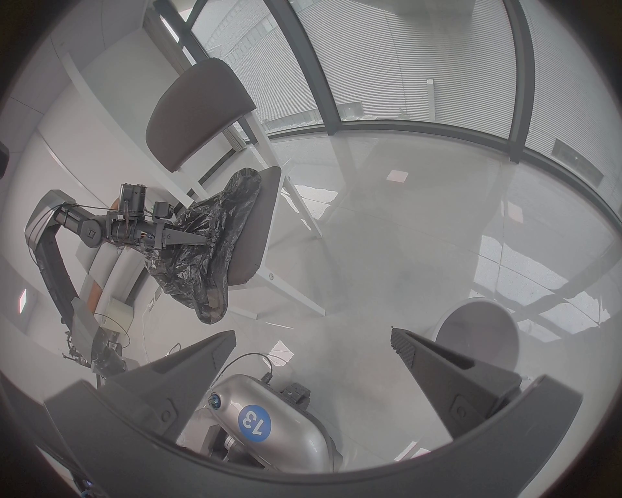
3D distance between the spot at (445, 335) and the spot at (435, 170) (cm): 81
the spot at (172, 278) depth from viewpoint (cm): 30
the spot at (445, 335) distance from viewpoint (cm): 40
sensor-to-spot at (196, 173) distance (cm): 212
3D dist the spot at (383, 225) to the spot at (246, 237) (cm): 60
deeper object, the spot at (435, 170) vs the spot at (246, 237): spot at (435, 170)
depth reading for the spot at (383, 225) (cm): 70
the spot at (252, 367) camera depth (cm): 61
